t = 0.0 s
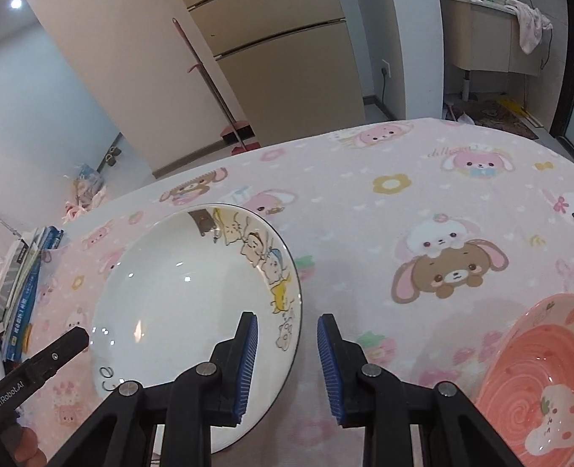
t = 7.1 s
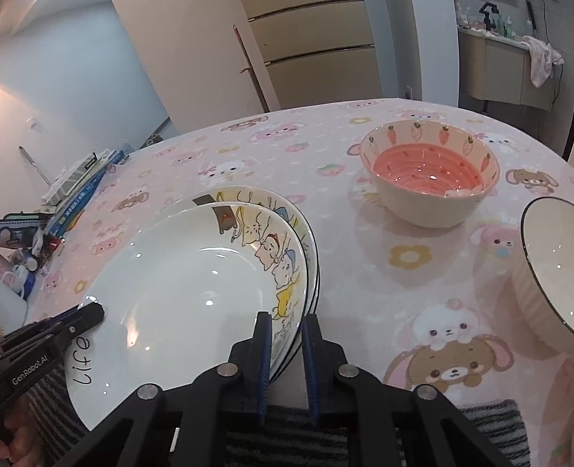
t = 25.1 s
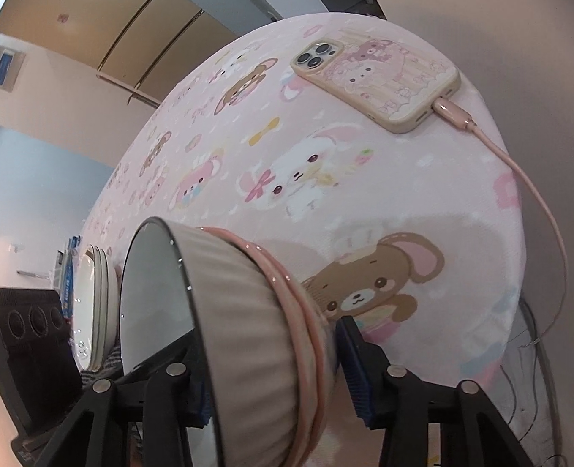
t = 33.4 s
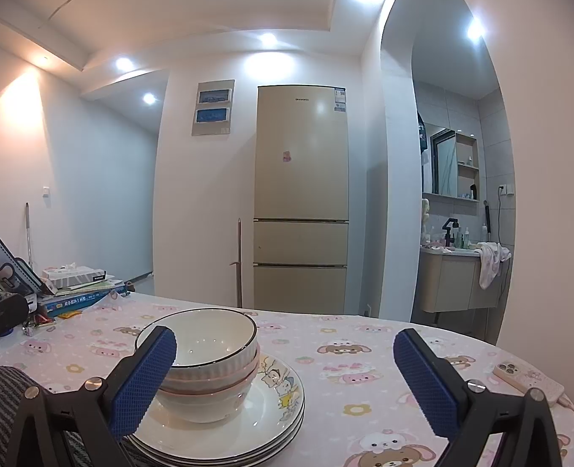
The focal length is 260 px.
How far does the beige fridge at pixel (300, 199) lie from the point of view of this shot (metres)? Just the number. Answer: 1.417
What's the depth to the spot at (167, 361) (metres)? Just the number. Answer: 0.091
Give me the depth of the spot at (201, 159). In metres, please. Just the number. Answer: 1.918
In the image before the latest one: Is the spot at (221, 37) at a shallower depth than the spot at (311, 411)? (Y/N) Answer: N
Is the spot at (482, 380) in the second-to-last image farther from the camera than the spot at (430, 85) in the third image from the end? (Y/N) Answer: N
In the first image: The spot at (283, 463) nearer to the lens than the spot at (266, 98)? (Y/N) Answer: Y
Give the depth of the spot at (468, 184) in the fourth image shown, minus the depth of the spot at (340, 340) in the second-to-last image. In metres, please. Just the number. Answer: 1.776
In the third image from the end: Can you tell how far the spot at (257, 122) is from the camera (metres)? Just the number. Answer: 0.462
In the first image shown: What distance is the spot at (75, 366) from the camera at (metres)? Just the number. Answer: 0.202
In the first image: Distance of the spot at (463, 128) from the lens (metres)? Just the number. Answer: 0.233
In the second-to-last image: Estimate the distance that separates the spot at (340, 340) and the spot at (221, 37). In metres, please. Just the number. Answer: 1.376
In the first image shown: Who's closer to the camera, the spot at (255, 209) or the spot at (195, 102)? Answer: spot at (255, 209)
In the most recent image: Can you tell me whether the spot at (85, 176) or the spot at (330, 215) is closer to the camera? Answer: spot at (330, 215)
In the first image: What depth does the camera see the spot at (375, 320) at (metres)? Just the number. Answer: 0.157
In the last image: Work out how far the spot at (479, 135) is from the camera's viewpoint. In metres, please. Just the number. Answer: 1.858
